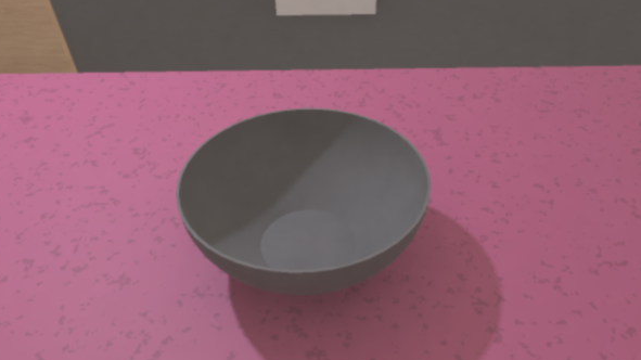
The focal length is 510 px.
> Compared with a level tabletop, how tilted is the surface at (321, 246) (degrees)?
0
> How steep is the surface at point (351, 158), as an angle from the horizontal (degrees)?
56
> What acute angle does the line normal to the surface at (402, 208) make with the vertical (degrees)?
54
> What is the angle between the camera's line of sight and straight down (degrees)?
50
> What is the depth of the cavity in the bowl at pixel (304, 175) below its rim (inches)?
3
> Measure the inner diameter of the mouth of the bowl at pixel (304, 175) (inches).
7
